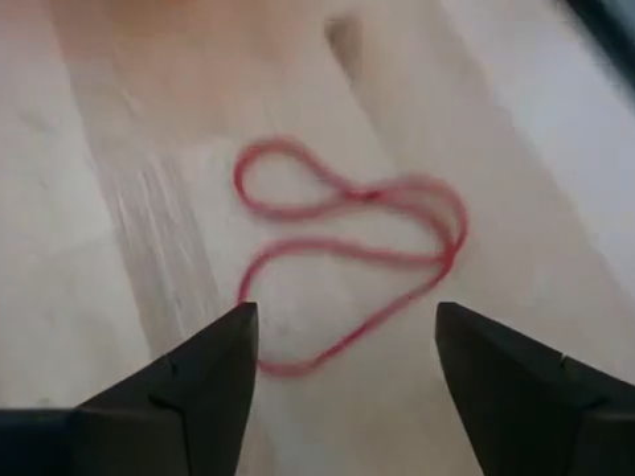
Point (351, 337) sits 0.13m from the camera.
Point (414, 148) sits 0.15m from the camera.
Point (443, 122) sits 0.15m from the camera.
